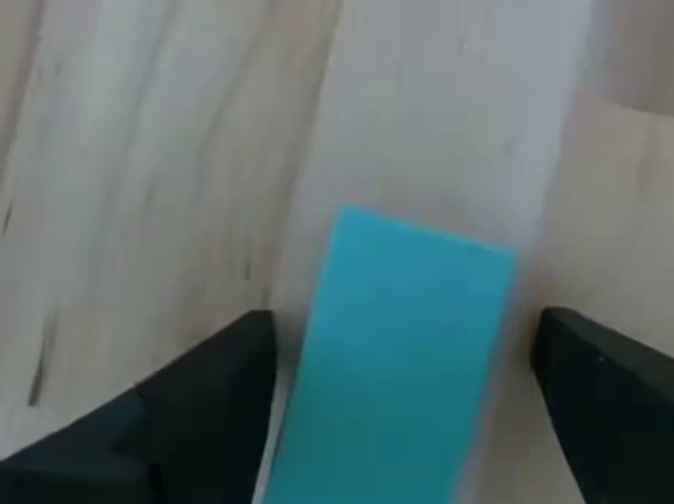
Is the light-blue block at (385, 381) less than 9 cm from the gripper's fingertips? yep
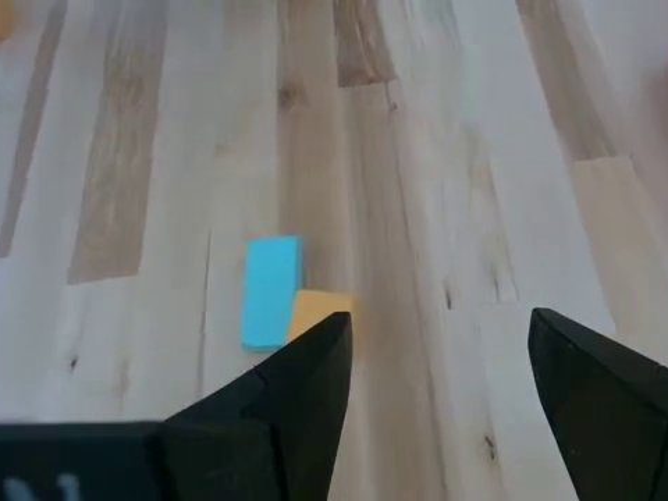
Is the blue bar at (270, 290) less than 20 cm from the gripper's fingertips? yep
